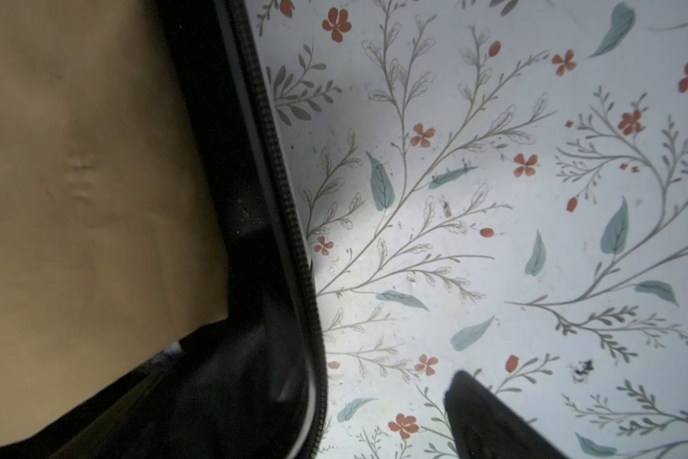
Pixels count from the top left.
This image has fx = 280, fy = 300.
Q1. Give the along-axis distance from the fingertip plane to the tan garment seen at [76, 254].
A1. 1.6 centimeters

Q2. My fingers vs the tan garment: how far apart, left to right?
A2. 7.5 centimeters to the left

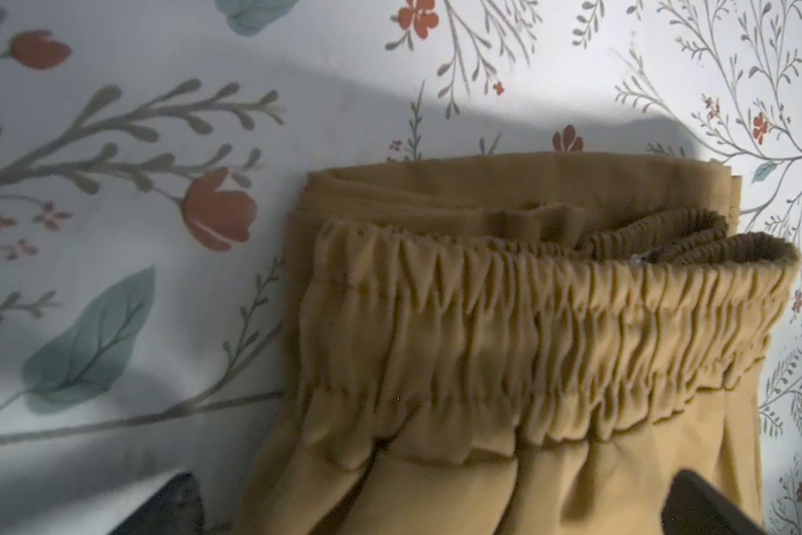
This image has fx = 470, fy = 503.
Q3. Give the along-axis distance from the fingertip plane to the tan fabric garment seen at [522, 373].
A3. 2.3 centimeters

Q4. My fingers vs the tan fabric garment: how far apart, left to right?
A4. 2.2 centimeters to the right

